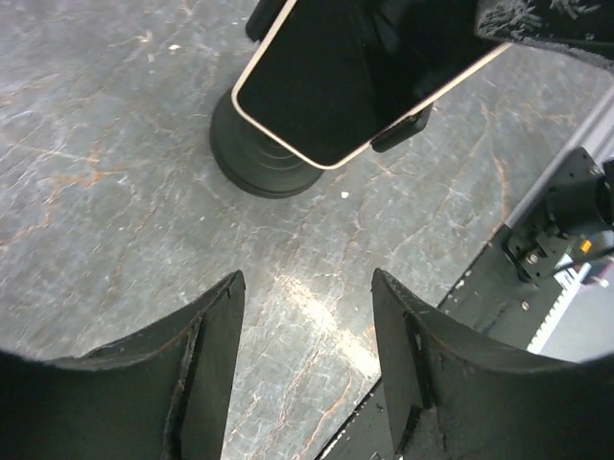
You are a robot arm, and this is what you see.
sideways move to the phone stand seen at (261,167) (centimetres) = left by 4.2
forward reach from the jaw tips to the phone stand seen at (261,167) (centimetres) = 16.8
